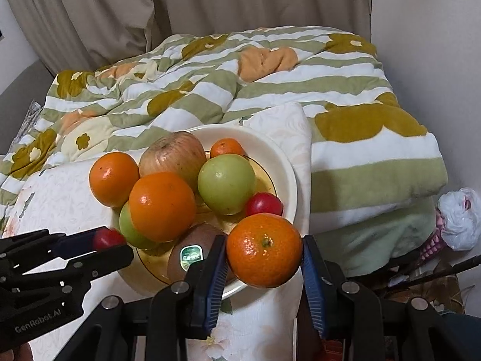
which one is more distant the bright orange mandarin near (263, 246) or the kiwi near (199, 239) kiwi
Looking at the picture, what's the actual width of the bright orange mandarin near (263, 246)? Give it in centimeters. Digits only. 3.5
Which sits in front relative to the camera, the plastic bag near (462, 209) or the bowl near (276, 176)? bowl
